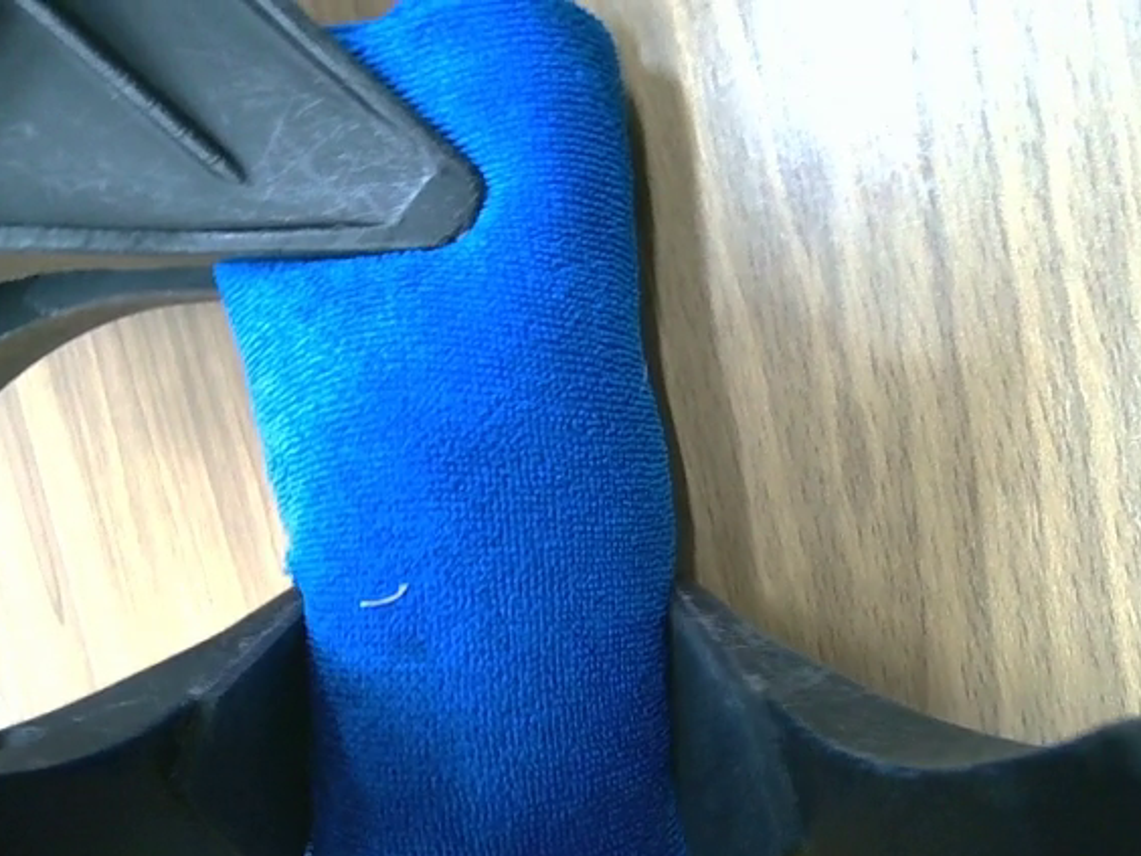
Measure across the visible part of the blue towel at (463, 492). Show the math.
Real size ≈ 6.2 cm
Edges: (282, 515), (668, 467)
Size in pixels = √((668 - 282)² + (515 - 467)²) = 389 px
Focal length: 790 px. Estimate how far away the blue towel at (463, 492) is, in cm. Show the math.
Depth = focal length × real size / size in pixels = 790 × 6.2 / 389 = 12.6 cm
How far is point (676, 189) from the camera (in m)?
0.134
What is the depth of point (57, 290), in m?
0.153
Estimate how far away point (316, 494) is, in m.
0.119
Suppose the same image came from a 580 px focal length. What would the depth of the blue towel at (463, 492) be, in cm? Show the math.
Depth = focal length × real size / size in pixels = 580 × 6.2 / 389 = 9.2 cm
